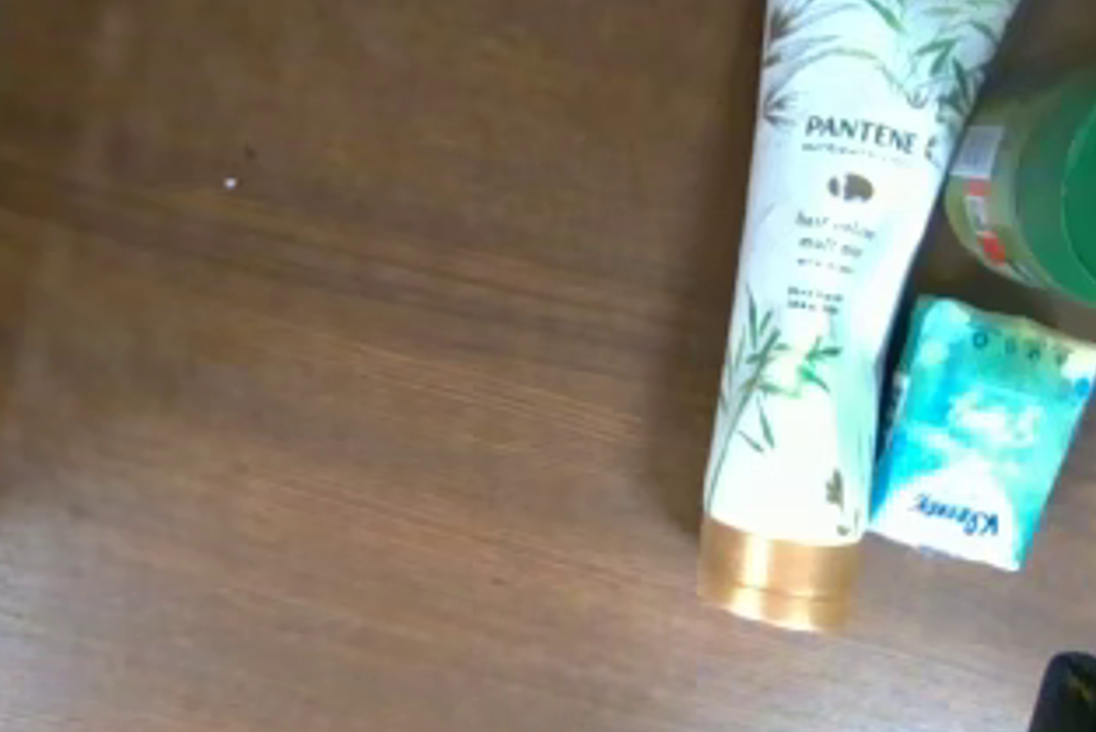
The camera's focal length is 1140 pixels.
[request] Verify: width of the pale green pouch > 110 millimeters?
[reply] No
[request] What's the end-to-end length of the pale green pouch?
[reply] 75 millimeters
